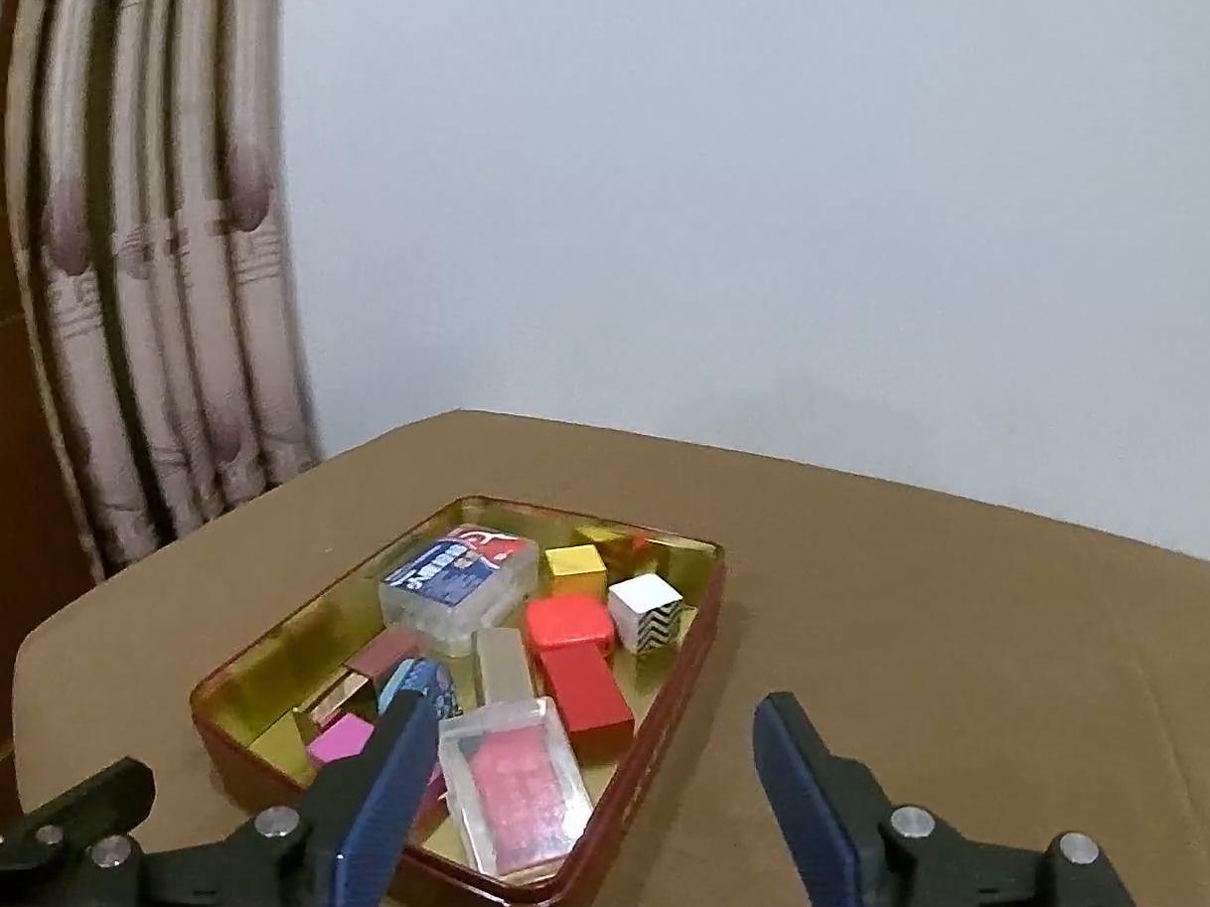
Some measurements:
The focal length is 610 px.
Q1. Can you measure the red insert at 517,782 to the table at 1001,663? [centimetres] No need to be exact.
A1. 30 centimetres

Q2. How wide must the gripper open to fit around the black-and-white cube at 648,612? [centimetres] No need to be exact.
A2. 4 centimetres

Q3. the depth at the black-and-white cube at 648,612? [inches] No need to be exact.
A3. 13 inches

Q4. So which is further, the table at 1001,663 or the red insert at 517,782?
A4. the table

